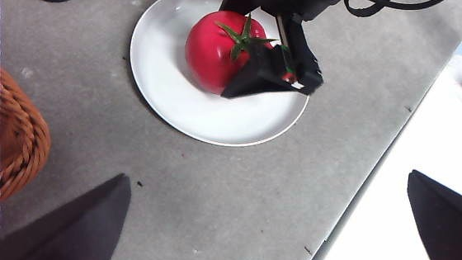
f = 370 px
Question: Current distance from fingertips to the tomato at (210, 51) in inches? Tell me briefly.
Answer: Roughly 8.7 inches.

